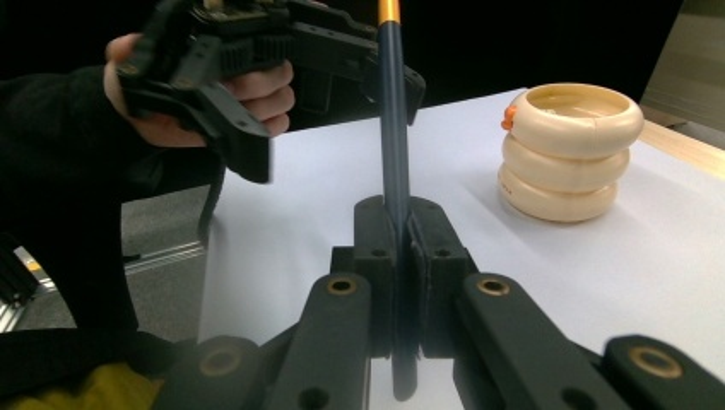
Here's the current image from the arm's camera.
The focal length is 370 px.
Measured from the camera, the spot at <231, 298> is 29.5 cm away.
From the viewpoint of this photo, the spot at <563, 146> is 28.5 cm away.
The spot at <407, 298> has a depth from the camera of 8.8 cm.
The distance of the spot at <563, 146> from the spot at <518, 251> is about 9.1 cm.
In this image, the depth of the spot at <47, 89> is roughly 26.1 cm.
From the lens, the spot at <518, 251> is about 30.7 cm away.
